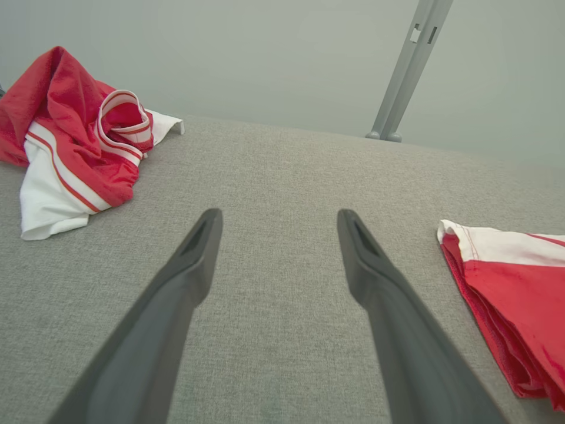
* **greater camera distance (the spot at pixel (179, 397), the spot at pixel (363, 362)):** spot at pixel (363, 362)
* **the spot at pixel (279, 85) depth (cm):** 65
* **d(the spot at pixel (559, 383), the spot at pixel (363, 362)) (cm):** 11
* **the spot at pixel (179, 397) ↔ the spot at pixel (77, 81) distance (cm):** 25
